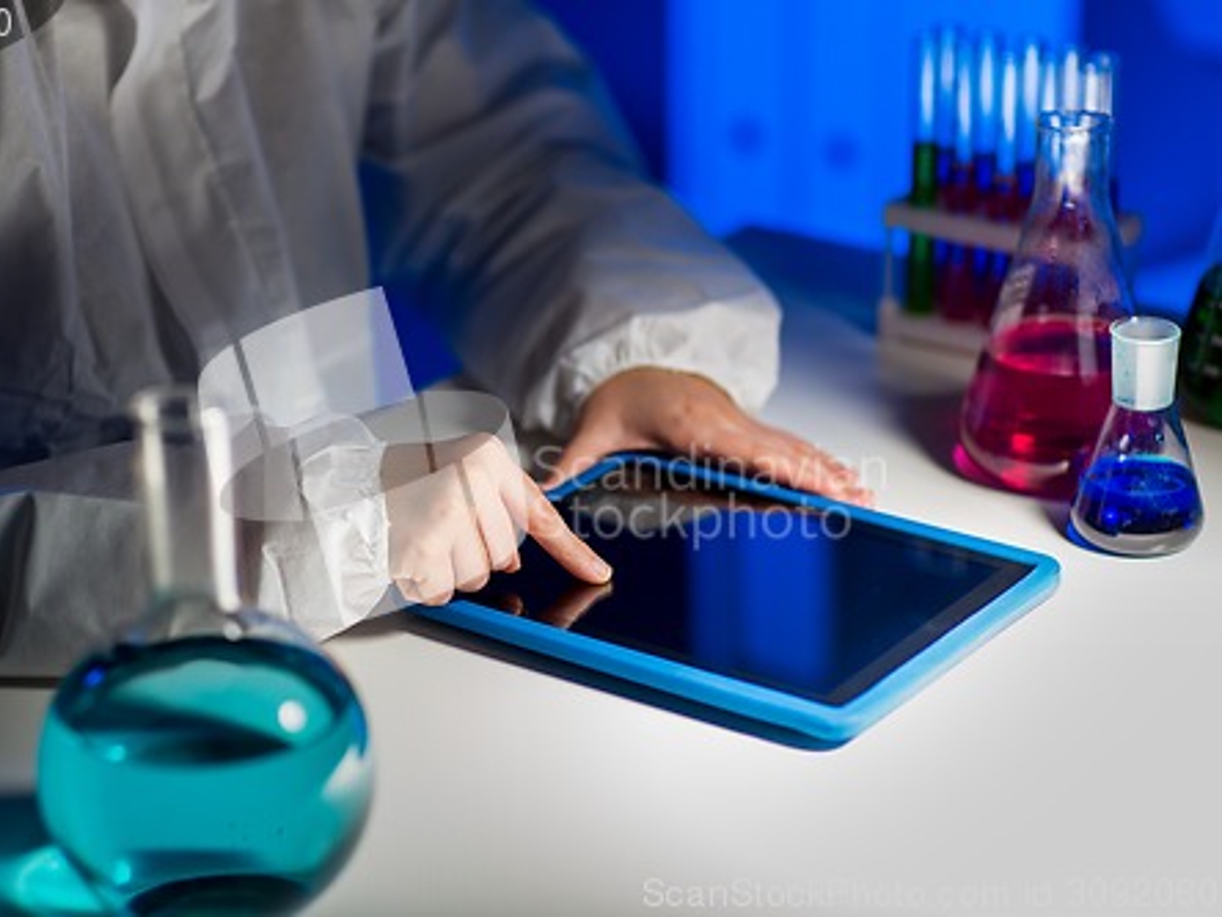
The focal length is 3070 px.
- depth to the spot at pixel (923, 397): 1.55 metres
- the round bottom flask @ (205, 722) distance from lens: 1.06 metres
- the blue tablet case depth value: 1.23 metres
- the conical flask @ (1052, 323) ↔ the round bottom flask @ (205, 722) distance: 0.52 metres
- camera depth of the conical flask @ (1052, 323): 1.41 metres
